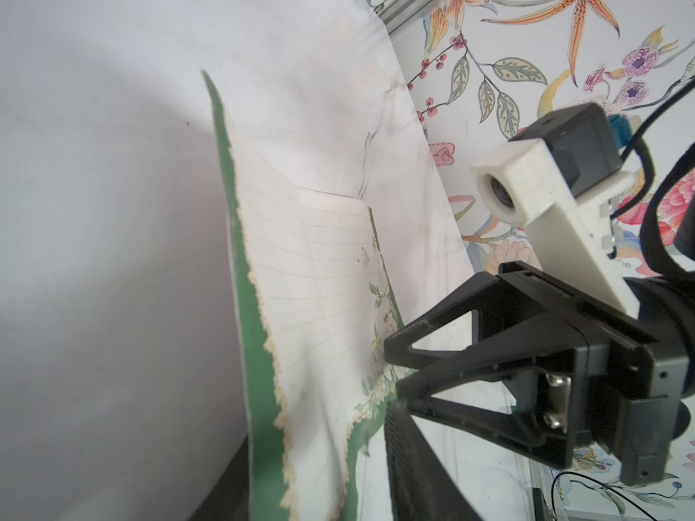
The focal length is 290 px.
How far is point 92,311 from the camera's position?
69 millimetres

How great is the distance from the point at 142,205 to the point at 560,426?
0.183 m

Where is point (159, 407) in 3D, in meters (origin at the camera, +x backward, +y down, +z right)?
(-0.077, 0.036, -0.050)

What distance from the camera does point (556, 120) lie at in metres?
0.127

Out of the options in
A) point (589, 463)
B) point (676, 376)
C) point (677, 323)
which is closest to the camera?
point (676, 376)

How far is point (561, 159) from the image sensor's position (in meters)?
0.121

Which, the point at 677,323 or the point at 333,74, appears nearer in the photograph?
the point at 677,323

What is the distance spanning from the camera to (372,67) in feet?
1.167

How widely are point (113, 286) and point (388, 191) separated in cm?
23.6

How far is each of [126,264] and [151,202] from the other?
0.066ft

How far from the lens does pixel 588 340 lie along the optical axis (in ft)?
0.400

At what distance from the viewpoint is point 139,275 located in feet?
0.261

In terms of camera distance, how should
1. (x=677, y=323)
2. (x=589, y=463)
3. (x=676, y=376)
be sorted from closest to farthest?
(x=676, y=376) → (x=677, y=323) → (x=589, y=463)

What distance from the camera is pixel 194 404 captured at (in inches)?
3.31

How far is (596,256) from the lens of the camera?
13.1cm

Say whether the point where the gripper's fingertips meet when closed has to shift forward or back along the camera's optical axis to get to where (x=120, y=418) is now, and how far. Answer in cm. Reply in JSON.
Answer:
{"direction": "back", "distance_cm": 2.7}

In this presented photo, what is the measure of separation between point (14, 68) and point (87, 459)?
88mm

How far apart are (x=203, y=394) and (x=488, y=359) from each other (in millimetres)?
118

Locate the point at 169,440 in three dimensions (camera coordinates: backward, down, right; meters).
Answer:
(-0.077, 0.045, -0.047)

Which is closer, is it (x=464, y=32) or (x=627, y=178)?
(x=627, y=178)

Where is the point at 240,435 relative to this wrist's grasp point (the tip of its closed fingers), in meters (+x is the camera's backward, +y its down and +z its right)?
(0.003, 0.004, -0.031)

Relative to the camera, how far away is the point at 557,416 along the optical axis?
13.4 centimetres

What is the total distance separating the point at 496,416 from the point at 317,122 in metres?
0.189

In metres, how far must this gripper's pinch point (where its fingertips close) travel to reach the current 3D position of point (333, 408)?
0.036

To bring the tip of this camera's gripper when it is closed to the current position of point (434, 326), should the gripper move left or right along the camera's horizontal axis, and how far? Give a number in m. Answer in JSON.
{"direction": "right", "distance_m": 0.055}

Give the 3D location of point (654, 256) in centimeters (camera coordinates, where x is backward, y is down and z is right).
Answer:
(-16.9, -0.2, 17.0)

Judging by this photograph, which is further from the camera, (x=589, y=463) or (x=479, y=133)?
(x=589, y=463)
